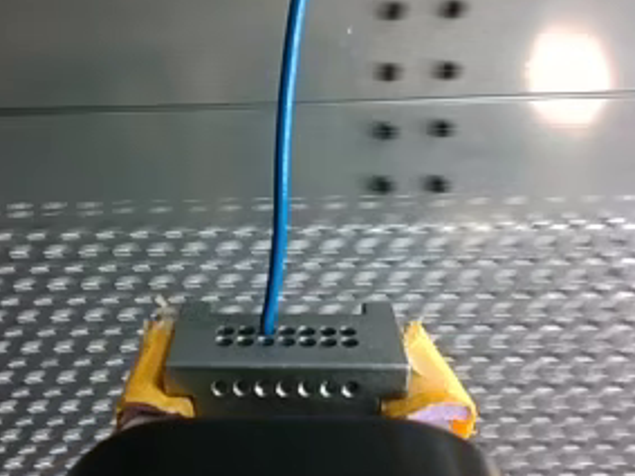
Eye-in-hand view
Find the depth of the spot at pixel (254, 30). No need to be exact. Reply in plain English.
=> Estimated at 36 centimetres.
What depth does the camera see the spot at pixel (456, 30) at? No need to be exact. Reply in plain English.
=> Roughly 36 centimetres from the viewpoint.
Say the depth of the spot at pixel (458, 266). No need to be exact. Reply in plain English.
=> Roughly 39 centimetres.
